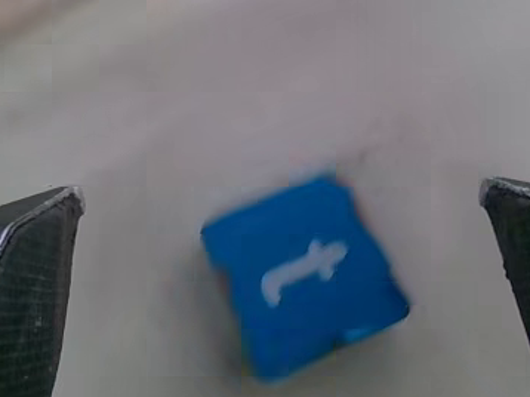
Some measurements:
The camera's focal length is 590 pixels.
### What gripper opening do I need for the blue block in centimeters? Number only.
2.8

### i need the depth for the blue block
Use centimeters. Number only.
10.5

